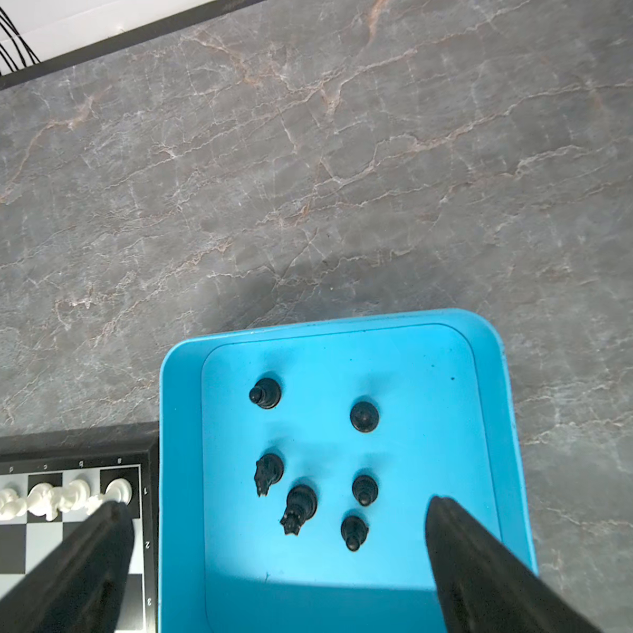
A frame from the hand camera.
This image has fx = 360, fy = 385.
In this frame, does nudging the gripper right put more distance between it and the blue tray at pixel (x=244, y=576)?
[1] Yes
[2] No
1
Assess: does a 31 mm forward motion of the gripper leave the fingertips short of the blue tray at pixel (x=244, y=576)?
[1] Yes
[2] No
1
